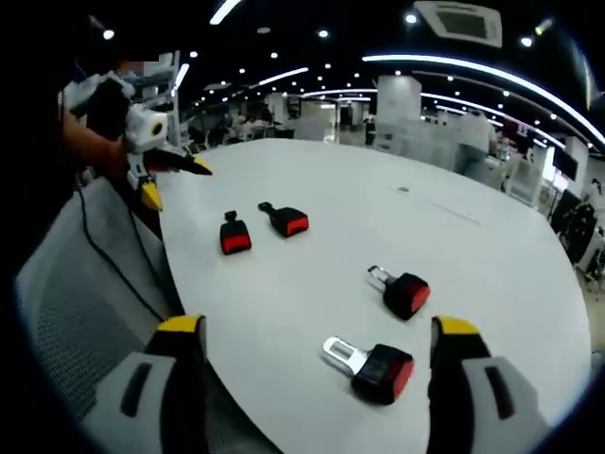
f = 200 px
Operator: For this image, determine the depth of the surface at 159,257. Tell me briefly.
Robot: Around 28.7 cm.
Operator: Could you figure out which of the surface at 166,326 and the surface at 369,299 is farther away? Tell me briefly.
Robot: The surface at 369,299, I'd say.
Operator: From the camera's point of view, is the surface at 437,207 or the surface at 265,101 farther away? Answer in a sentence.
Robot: It would be the surface at 265,101.
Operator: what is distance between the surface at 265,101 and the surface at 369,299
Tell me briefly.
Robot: ~643.6 cm
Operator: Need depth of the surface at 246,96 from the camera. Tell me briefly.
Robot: Roughly 477.5 cm.
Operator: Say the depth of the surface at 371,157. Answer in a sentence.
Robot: Its depth is about 93.7 cm.
